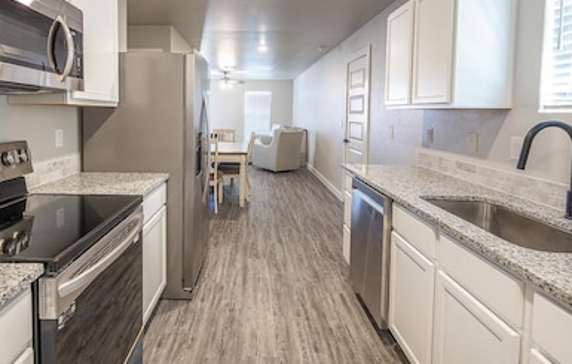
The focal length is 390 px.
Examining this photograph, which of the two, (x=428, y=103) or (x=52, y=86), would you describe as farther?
(x=428, y=103)

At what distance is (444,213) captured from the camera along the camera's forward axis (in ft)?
6.03

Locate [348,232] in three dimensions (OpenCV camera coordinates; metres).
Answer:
(0.48, 0.39, 3.27)

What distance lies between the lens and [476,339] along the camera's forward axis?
151 centimetres

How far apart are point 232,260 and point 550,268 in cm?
274

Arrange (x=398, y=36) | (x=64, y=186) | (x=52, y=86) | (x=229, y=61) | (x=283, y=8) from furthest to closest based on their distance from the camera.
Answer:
(x=229, y=61) → (x=283, y=8) → (x=398, y=36) → (x=64, y=186) → (x=52, y=86)

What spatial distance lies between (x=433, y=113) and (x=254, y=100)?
900 cm

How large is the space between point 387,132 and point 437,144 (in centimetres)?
119

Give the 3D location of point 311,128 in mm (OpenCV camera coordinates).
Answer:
(548, -1288, 9207)

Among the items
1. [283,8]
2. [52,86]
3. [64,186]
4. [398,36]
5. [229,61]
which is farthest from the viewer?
[229,61]

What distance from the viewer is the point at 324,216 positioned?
529 cm

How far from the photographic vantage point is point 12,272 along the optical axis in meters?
0.98

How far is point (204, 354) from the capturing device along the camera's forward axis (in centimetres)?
225

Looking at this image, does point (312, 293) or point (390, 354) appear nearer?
point (390, 354)

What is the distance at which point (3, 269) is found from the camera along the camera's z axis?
988 mm

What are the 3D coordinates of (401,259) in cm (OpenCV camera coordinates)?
(60, 40, 218)

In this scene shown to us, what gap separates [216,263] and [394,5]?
308 cm

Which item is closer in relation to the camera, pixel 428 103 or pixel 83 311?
pixel 83 311

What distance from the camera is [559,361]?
1.13 m

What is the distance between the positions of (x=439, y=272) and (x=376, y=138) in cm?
297

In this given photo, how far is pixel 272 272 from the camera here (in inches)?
134

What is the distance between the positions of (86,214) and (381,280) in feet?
5.53

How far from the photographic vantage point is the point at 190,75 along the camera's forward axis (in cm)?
259
